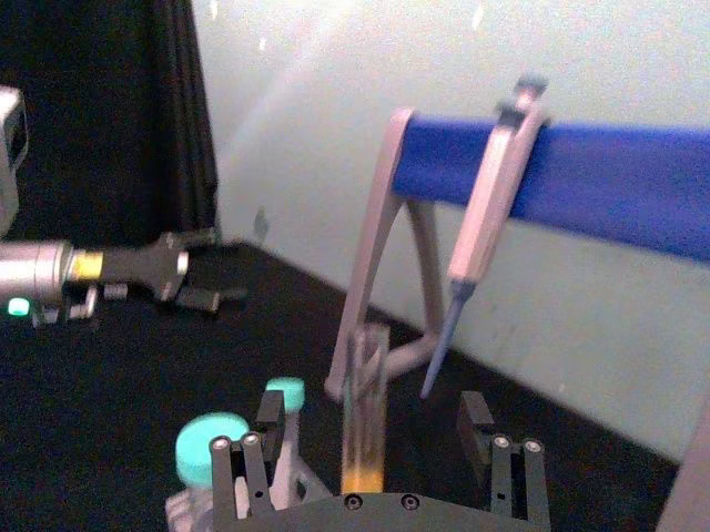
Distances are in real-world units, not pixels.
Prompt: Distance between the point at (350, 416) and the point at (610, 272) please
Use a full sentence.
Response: Taking depth into account, the point at (350, 416) and the point at (610, 272) are 30.4 cm apart.

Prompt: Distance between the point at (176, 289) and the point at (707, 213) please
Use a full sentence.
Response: Taking depth into account, the point at (176, 289) and the point at (707, 213) are 37.1 cm apart.

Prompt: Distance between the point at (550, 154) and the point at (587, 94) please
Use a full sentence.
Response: Taking depth into account, the point at (550, 154) and the point at (587, 94) are 13.0 cm apart.

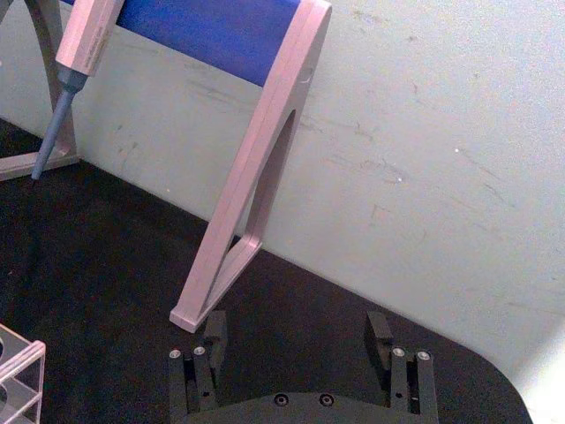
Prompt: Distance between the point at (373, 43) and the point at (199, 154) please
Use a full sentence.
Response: Taking depth into account, the point at (373, 43) and the point at (199, 154) are 23.9 cm apart.

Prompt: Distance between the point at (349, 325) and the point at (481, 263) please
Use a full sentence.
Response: Taking depth into account, the point at (349, 325) and the point at (481, 263) are 16.7 cm apart.

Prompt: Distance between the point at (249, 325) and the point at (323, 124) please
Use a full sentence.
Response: Taking depth into account, the point at (249, 325) and the point at (323, 124) are 22.7 cm apart.

